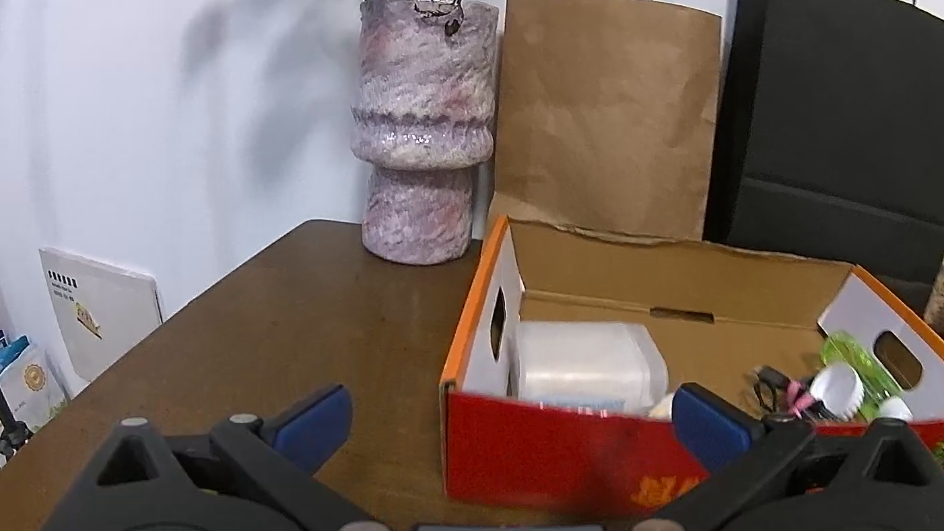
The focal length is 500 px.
How far into the scene is the marbled vase at pixel (423, 113), counting from the camera? Round it.
roughly 39 centimetres
In the real world, how wide is the marbled vase at pixel (423, 113)? Round it.
roughly 12 centimetres
Guess how far the cardboard box is from the lens. Round it.
roughly 41 centimetres
Tell me how far it is between the black paper bag at pixel (846, 110) and the cardboard box at pixel (719, 311). Round it.
roughly 21 centimetres
